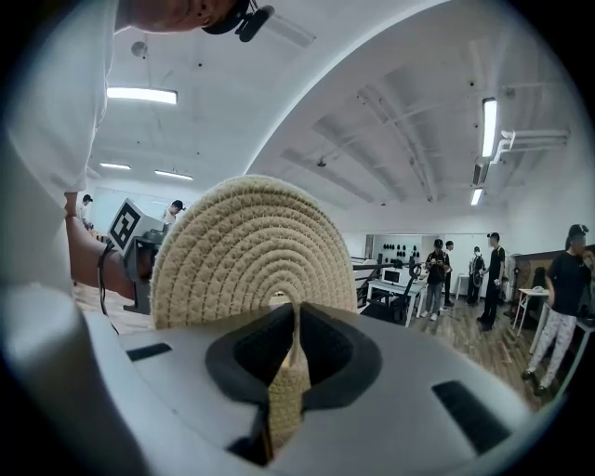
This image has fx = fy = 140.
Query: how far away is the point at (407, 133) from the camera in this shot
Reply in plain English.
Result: Looks like 1.79 m.
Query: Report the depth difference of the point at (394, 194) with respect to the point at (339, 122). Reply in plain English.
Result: 2.28 m farther.
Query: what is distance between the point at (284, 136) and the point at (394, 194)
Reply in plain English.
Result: That's roughly 5.13 m.
